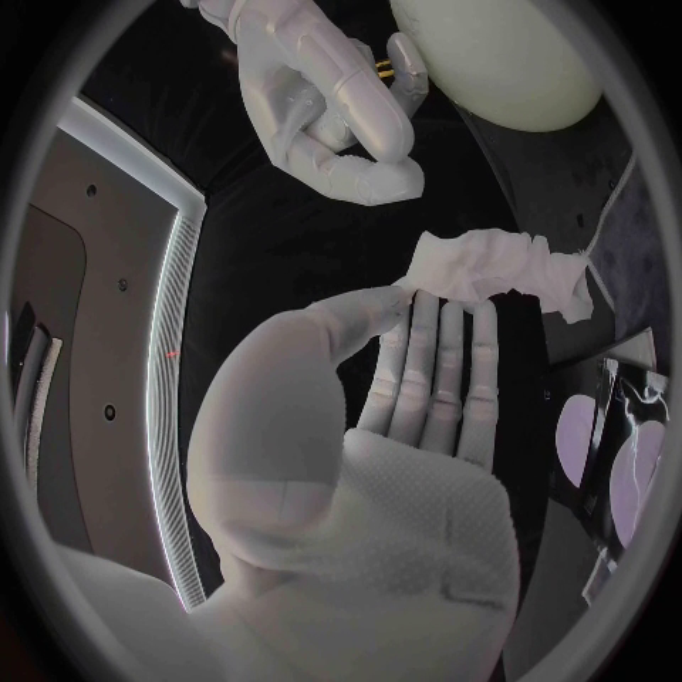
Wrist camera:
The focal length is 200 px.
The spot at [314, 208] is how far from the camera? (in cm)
I'd estimate 74.5 cm.
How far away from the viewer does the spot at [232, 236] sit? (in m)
0.949 m from the camera.
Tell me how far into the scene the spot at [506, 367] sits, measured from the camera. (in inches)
Around 17.2 in.
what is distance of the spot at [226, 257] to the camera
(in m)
Around 0.944 m.
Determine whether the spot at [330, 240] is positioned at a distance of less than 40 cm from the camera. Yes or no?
no
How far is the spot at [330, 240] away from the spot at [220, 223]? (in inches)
Somewhere around 34.5 in.
